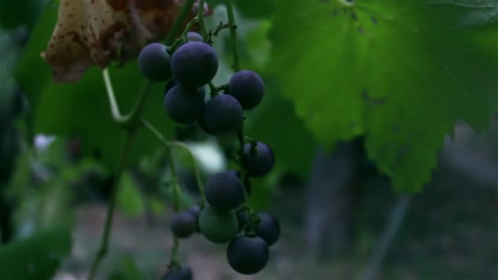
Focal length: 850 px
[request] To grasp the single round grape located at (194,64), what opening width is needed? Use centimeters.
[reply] 1.3 cm
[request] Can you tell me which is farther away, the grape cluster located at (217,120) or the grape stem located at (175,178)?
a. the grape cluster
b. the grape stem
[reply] b
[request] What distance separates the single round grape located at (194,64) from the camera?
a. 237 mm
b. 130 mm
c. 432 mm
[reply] a
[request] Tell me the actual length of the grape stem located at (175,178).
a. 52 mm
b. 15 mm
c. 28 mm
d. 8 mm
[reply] a
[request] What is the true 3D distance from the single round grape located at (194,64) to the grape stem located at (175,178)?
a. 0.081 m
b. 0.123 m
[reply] a
